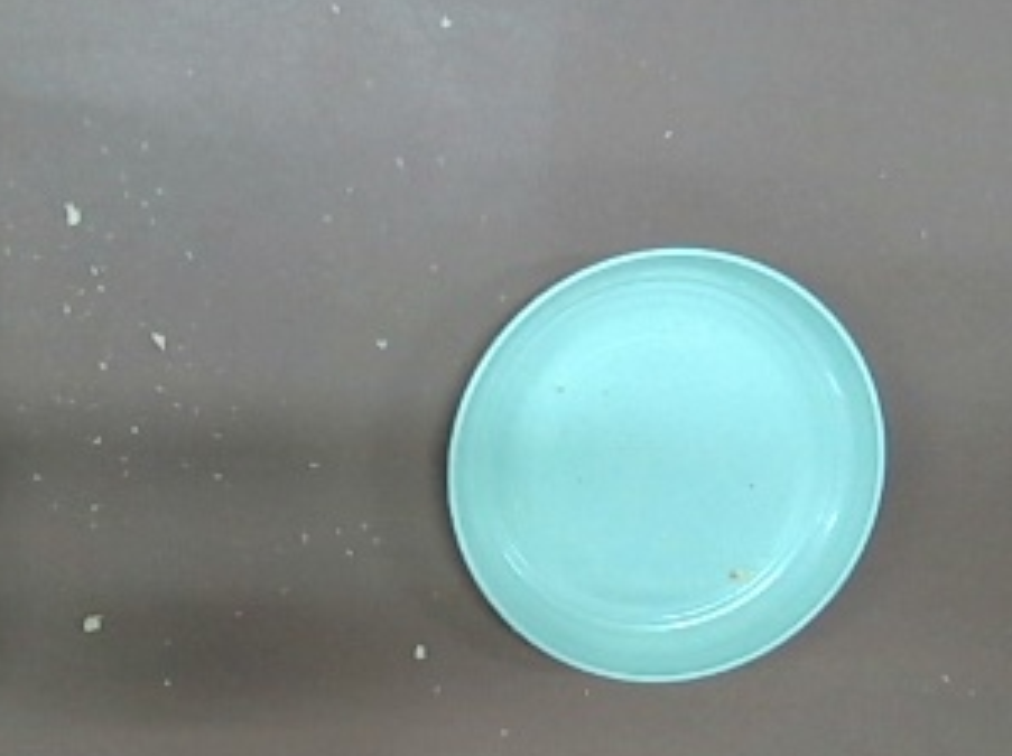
Looking at the gripper camera image, is the pale green plate at 667,468 narrower than 9.7 cm?
Answer: no
To sit in the horizontal centre of the image, should the pale green plate at 667,468 move right or left?
Answer: left
